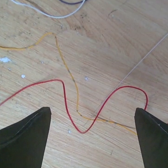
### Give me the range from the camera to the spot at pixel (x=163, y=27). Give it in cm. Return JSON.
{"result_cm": 26.3}

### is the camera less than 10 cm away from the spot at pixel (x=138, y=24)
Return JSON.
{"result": false}

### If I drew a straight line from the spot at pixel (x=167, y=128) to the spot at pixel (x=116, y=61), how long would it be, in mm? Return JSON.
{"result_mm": 183}

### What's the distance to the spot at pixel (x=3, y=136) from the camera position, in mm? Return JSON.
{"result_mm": 87}

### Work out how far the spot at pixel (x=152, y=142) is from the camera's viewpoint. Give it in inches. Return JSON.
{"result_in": 4.0}

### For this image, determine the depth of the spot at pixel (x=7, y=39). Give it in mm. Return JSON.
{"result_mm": 272}

